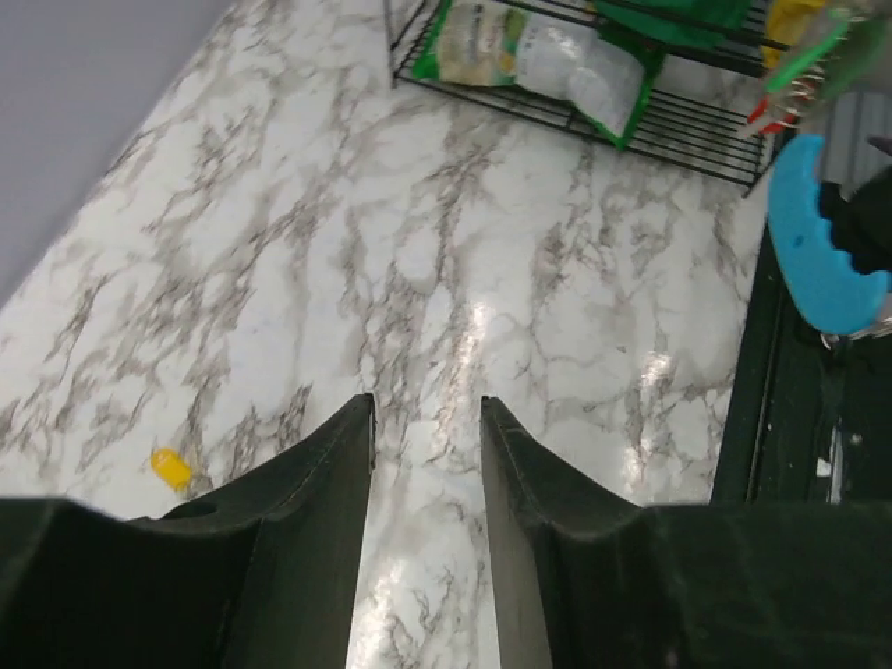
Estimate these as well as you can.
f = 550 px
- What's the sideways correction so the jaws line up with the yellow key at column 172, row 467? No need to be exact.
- 0.24 m left.
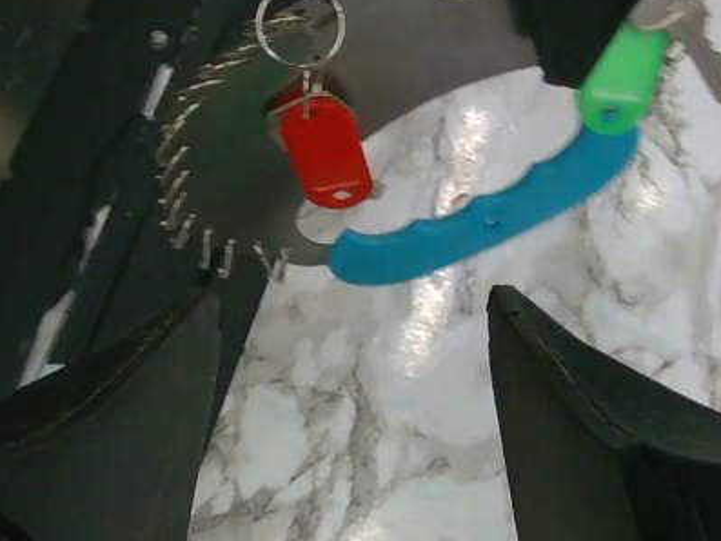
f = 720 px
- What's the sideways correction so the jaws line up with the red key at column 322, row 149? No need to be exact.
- 0.01 m left.
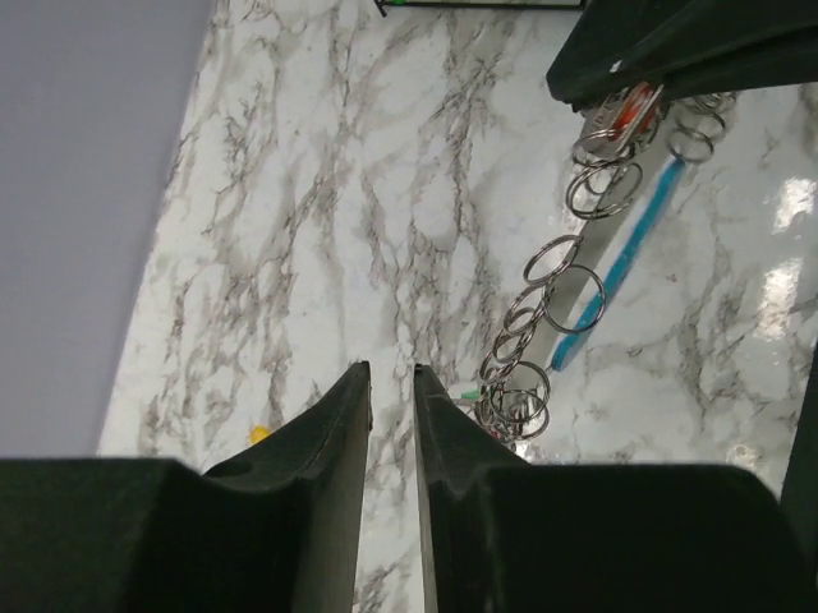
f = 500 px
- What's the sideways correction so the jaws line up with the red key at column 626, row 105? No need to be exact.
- 0.06 m right.
